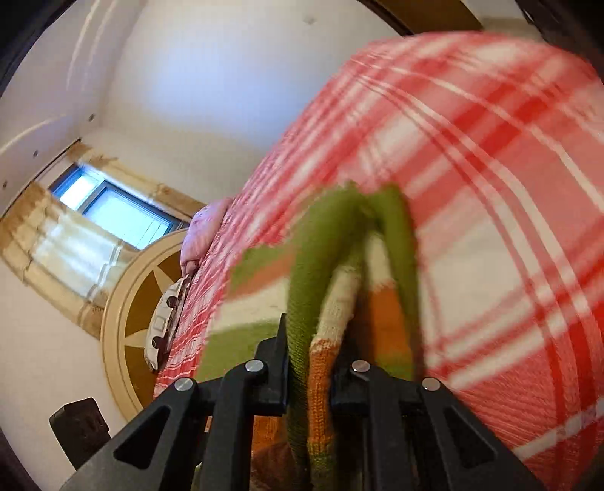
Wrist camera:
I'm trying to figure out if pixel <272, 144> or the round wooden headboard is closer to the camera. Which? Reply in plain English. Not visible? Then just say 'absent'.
That would be the round wooden headboard.
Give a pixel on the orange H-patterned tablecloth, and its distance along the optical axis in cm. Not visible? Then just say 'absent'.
absent
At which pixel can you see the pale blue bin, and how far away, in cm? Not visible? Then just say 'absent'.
absent
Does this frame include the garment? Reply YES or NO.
YES.
